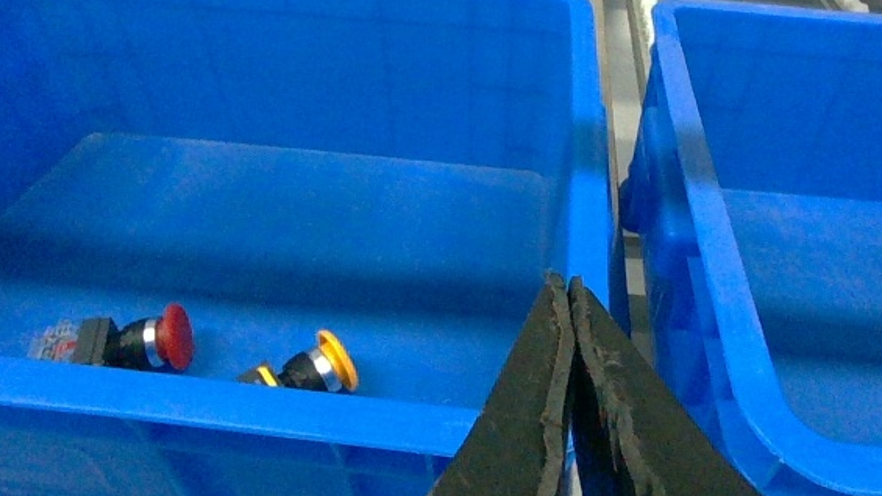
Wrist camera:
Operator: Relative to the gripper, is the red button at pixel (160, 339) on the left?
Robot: yes
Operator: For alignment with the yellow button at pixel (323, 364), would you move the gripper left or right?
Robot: left
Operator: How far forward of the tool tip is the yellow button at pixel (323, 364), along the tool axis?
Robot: 0.165m
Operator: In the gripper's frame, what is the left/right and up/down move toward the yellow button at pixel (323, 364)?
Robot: 0.109m left, 0.193m down
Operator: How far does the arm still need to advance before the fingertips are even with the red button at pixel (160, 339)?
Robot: 0.177m
